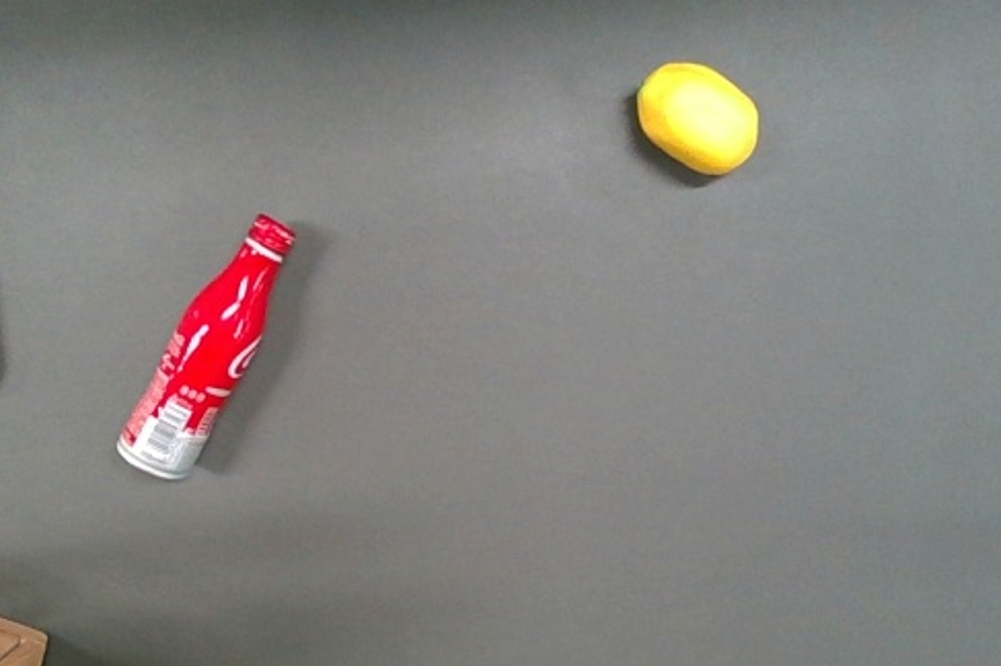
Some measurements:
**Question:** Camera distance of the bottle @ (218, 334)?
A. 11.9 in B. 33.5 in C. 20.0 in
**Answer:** C.

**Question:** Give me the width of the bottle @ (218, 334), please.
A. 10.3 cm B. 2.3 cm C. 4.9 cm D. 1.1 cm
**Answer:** C.

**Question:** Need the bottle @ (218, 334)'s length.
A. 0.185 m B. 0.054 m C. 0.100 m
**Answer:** A.

